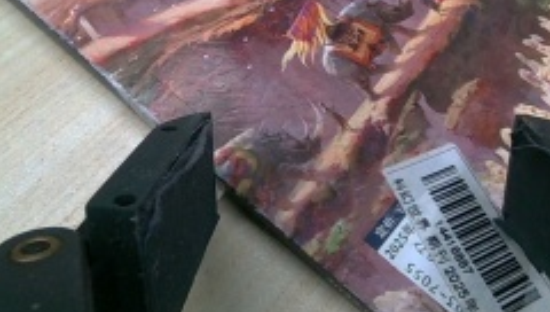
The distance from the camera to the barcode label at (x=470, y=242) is 104 millimeters.
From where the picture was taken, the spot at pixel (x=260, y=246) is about 106 millimeters away.
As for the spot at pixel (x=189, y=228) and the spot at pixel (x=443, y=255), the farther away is the spot at pixel (x=443, y=255).
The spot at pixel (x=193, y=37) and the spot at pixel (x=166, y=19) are 9 millimeters apart.
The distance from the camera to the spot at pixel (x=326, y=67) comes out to 121 millimeters.
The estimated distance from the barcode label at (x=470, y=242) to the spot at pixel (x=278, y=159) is 45 millimeters.
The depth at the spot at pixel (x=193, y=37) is 126 millimeters.
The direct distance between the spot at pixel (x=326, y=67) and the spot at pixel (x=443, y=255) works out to 52 millimeters.
